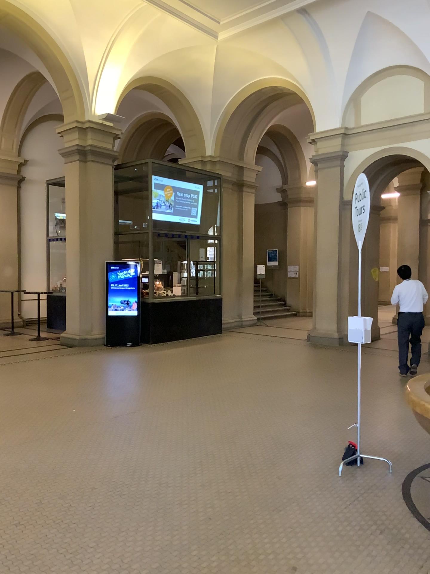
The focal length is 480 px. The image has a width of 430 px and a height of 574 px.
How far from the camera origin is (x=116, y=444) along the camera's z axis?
444 cm

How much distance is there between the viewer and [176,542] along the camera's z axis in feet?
9.45

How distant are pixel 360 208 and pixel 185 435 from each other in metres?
2.70

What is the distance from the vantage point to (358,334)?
156 inches

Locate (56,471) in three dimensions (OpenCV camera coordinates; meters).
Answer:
(-1.28, 1.54, 3.85)

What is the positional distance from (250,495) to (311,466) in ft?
2.38

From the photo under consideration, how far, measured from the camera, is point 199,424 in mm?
4988

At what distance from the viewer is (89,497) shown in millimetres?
3430

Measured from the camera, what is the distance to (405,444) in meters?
4.46

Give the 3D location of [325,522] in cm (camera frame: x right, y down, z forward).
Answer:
(72, 158, 312)

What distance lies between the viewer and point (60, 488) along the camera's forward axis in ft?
11.7

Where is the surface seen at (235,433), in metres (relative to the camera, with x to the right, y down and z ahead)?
(0.21, 1.51, 4.73)

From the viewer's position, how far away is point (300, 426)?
4.88 meters

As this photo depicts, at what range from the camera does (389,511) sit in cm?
327
